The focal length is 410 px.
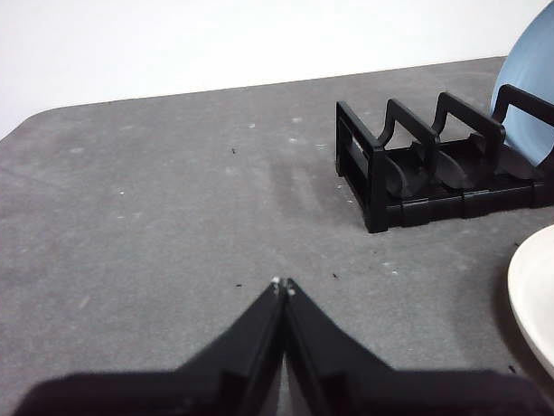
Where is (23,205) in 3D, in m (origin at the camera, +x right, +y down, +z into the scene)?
(-0.264, -0.002, 0.434)

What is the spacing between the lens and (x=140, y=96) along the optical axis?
73.6 cm

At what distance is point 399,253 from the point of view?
0.319 m

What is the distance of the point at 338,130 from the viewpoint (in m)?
0.414

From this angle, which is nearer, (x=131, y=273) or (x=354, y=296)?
(x=354, y=296)

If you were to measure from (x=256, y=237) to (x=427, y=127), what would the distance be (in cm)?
16.8

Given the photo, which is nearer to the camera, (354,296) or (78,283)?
(354,296)

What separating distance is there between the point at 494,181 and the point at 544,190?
0.128ft

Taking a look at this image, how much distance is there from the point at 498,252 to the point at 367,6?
21.53 inches

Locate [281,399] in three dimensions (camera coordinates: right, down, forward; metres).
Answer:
(0.003, 0.105, 0.226)

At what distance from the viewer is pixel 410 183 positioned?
355 millimetres

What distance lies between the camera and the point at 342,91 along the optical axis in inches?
26.45

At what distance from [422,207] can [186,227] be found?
0.207 m

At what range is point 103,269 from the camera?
0.334 meters

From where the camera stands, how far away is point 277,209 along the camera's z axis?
1.276 ft

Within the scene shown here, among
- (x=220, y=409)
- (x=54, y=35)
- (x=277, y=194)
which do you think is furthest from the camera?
(x=54, y=35)

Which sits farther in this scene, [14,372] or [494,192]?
[494,192]

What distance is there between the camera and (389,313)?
27.0cm

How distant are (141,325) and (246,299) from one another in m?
0.072

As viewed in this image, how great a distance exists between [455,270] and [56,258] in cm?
32.0

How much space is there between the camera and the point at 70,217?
40.6cm

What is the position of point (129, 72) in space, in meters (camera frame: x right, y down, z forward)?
(-0.253, -0.232, 0.713)

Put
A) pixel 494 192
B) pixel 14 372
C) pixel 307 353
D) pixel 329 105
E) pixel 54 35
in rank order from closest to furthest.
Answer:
1. pixel 307 353
2. pixel 14 372
3. pixel 494 192
4. pixel 329 105
5. pixel 54 35
